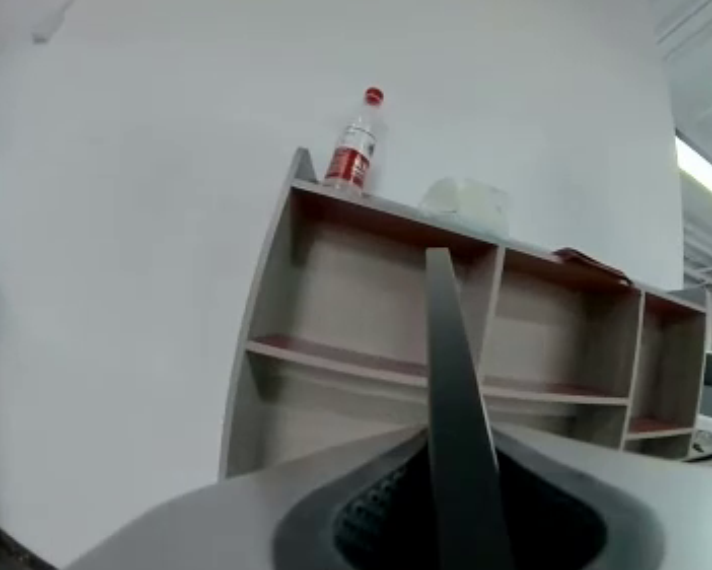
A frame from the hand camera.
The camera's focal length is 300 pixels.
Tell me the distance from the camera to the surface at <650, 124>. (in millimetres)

around 583 mm

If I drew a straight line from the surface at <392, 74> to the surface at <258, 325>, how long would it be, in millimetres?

around 544 mm

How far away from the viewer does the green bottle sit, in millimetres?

no green bottle in view

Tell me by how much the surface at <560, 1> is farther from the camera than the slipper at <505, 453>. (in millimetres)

not in view

